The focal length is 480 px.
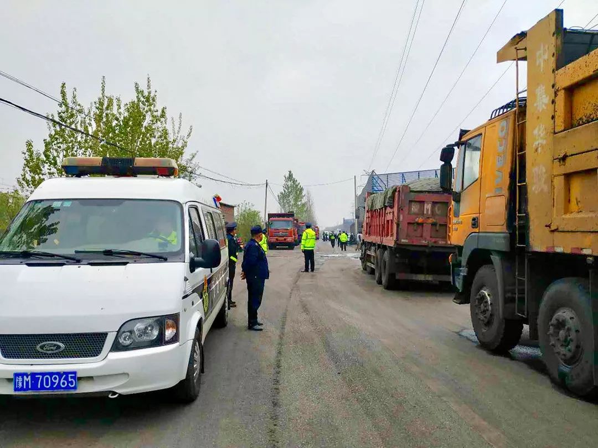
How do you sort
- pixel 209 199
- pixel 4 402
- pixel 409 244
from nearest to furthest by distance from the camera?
pixel 4 402
pixel 209 199
pixel 409 244

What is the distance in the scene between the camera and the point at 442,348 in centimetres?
643

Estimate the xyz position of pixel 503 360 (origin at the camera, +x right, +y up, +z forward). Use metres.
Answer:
(2.50, -1.68, 5.85)

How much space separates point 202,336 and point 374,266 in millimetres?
10806

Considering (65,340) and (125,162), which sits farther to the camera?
(125,162)

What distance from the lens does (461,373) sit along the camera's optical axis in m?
5.31

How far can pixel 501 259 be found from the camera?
5.80 metres

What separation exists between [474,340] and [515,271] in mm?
1781

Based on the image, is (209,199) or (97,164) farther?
(209,199)

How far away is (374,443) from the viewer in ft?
11.5

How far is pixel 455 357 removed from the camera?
5973 mm

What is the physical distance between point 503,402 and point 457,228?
11.1 feet

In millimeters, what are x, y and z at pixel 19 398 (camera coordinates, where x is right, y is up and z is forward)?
(-2080, -1298, 3551)

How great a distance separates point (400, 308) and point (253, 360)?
4.65 metres

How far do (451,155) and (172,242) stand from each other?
4.48m

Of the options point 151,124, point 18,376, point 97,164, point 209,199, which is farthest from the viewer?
point 151,124

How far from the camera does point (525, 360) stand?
19.2ft

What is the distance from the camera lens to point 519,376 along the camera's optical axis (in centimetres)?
520

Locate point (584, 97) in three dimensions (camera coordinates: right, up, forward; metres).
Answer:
(2.53, 1.12, 4.23)

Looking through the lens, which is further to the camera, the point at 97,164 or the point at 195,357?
the point at 97,164

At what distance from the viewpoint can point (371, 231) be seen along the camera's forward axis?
15.8m

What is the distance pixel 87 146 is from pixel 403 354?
16.0 m

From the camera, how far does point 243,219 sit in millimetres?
49219
